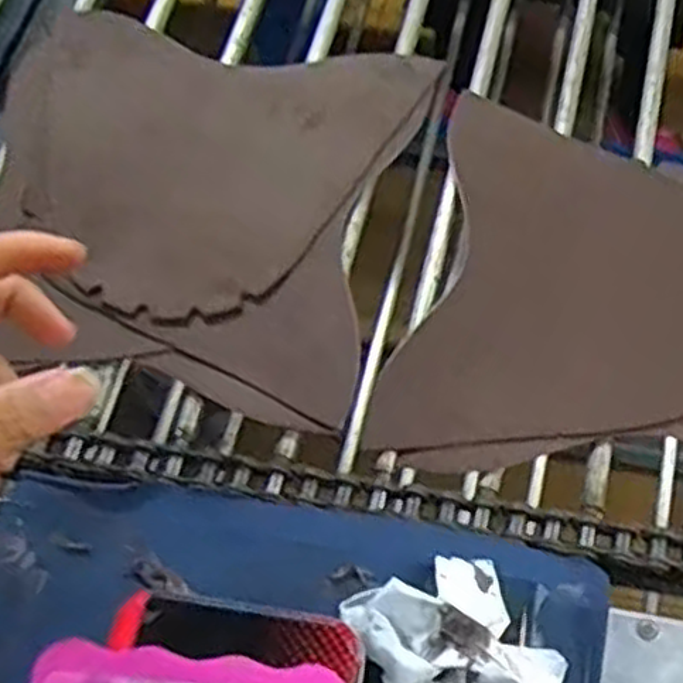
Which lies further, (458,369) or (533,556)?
(458,369)

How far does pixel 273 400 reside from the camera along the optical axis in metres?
0.531

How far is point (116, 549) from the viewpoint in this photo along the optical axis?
0.477 meters

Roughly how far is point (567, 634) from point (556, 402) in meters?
0.168

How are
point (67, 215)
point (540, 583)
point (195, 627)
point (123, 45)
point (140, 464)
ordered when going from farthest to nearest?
point (123, 45) → point (67, 215) → point (140, 464) → point (540, 583) → point (195, 627)

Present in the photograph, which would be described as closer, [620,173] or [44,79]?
[620,173]

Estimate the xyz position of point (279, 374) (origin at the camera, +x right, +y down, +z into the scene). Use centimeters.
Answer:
(-3.3, 1.9, 53.5)

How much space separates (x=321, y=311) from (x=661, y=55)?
30.8 cm

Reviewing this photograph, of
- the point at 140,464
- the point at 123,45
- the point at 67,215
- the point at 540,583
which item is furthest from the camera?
the point at 123,45

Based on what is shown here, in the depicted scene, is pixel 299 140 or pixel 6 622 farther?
pixel 299 140

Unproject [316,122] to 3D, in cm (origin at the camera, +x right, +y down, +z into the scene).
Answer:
(-1.2, -13.6, 63.5)

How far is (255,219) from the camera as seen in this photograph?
583 mm

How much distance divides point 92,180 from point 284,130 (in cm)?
12.0

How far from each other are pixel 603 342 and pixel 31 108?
389 millimetres

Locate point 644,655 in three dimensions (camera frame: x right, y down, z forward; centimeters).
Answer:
(14.6, 15.1, 42.4)

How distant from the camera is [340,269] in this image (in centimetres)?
57.4

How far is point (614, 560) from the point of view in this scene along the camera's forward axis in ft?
1.541

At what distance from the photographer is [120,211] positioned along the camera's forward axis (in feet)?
1.975

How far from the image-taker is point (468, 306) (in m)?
0.559

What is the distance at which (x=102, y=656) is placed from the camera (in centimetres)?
32.3

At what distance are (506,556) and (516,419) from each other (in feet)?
0.370

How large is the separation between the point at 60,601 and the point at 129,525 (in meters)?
0.049

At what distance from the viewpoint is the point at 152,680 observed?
0.314 meters
